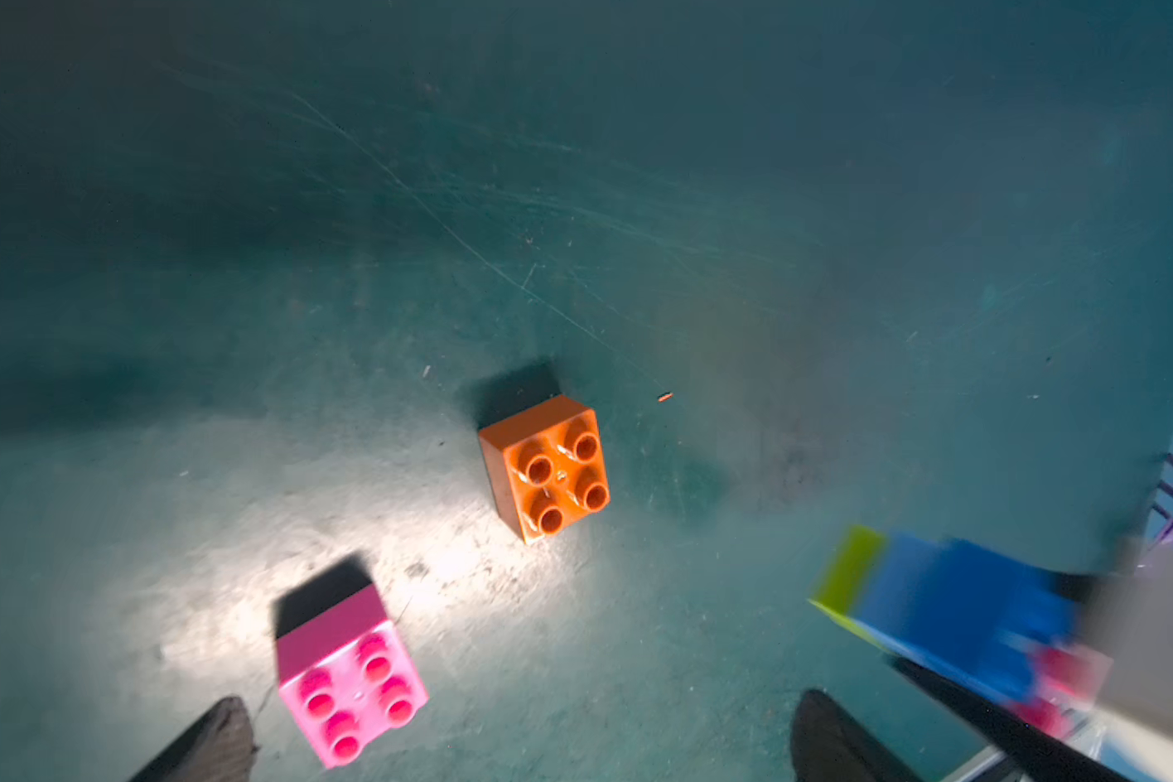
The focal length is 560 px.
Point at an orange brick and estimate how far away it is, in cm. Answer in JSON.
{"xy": [539, 446], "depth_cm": 16.1}
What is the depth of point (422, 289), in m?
0.15
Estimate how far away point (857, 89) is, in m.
0.21
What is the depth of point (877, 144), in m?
0.22
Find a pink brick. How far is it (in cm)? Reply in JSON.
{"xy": [351, 688], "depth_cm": 15.0}
